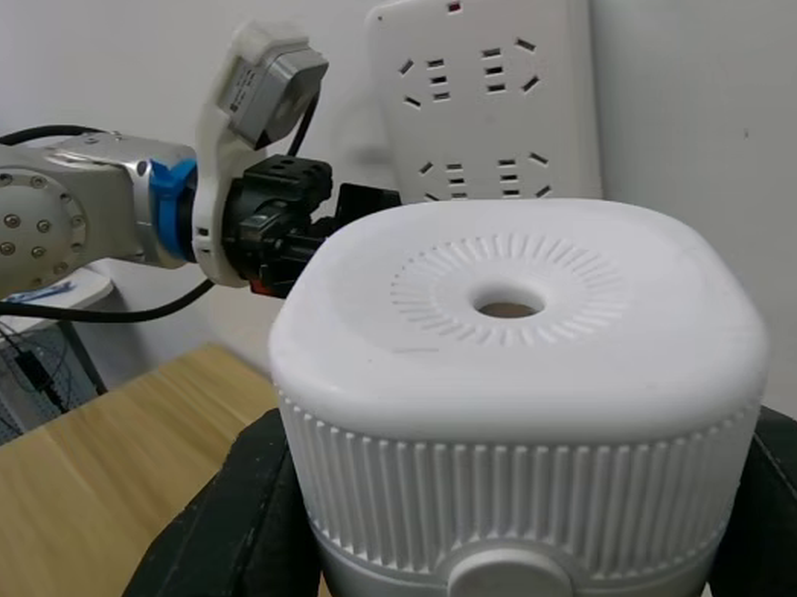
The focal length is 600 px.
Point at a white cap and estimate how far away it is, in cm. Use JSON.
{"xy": [520, 480], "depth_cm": 5.8}
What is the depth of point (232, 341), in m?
0.589
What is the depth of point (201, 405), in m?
0.601
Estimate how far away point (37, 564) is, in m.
0.460
